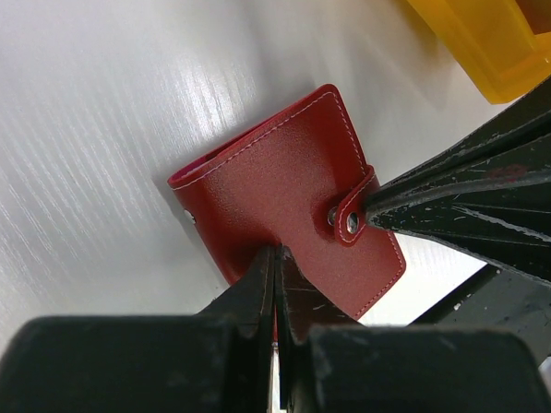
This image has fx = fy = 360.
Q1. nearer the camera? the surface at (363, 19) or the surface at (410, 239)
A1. the surface at (363, 19)

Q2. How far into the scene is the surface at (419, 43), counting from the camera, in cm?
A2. 18.5 cm

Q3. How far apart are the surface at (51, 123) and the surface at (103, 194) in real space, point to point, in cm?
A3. 2.8 cm

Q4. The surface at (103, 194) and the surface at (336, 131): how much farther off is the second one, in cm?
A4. 2.6 cm

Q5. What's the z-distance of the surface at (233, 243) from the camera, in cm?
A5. 14.0 cm

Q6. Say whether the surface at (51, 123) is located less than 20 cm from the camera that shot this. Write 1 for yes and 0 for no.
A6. 1

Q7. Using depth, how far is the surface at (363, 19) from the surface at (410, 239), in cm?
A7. 11.9 cm

